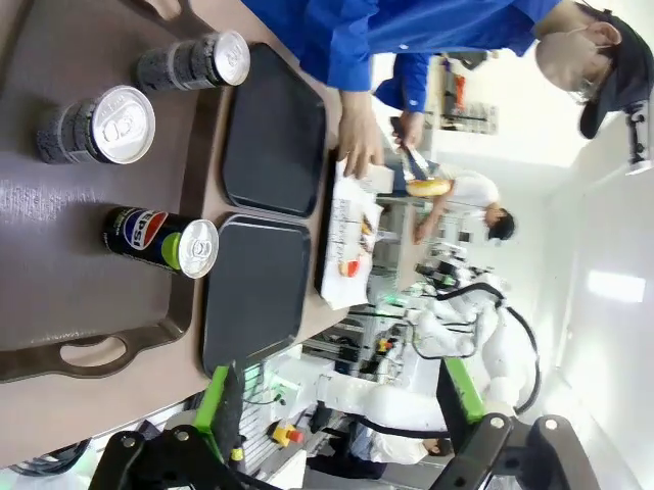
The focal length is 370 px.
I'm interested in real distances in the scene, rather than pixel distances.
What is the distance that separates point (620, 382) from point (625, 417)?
1.186 feet

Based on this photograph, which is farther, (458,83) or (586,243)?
(458,83)

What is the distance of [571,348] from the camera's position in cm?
357.6

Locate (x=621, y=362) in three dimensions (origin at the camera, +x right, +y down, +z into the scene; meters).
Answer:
(2.781, 1.067, 2.583)

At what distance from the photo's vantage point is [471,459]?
7.3cm

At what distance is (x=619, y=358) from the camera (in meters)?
2.63

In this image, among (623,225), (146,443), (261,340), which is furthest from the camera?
(623,225)

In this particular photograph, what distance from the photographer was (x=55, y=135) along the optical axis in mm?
216

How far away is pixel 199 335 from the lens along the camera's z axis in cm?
50.0

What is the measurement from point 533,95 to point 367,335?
156.09 inches

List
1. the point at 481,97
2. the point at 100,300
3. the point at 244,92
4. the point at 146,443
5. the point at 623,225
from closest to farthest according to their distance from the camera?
1. the point at 146,443
2. the point at 100,300
3. the point at 244,92
4. the point at 623,225
5. the point at 481,97

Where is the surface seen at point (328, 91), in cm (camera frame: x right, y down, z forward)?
(0.4, -36.3, 79.6)

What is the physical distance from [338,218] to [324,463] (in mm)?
2735

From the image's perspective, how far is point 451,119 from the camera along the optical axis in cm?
481.8

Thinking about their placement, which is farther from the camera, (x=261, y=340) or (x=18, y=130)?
(x=261, y=340)

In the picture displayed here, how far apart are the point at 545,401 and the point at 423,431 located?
13.115ft

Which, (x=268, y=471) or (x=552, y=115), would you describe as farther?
(x=552, y=115)

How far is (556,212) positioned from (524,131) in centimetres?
123.1

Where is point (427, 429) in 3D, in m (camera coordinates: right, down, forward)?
(0.267, 0.476, 0.881)

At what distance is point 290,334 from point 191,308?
0.37 metres

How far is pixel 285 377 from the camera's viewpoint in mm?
1082

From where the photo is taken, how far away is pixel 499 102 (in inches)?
174.29

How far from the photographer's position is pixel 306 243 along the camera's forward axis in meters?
0.79
